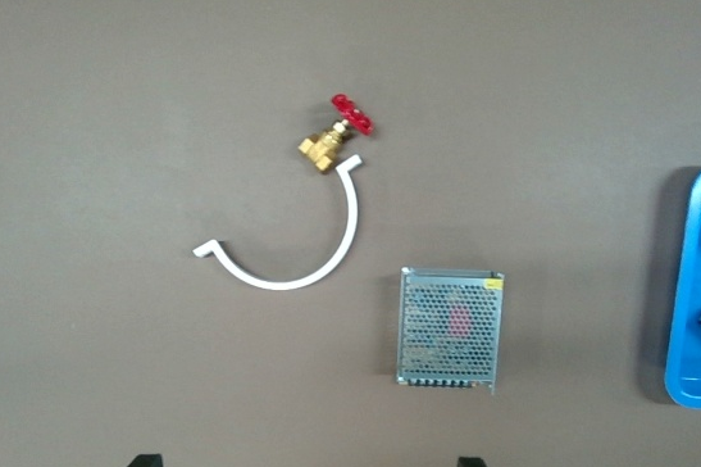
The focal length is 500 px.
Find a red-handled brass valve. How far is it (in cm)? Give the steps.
Pixel: (321, 148)
Opposite edges: (309, 157), (357, 109)
Apparent size = sqrt((357 - 309)^2 + (157 - 109)^2) = 68 px
Actual size ≈ 6.7 cm
Distance from the camera = focal length * actual size / apparent size = 500 * 6.7 / 68 = 49.3 cm
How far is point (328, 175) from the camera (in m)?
0.531
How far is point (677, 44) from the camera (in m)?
0.513
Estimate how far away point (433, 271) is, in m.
0.534
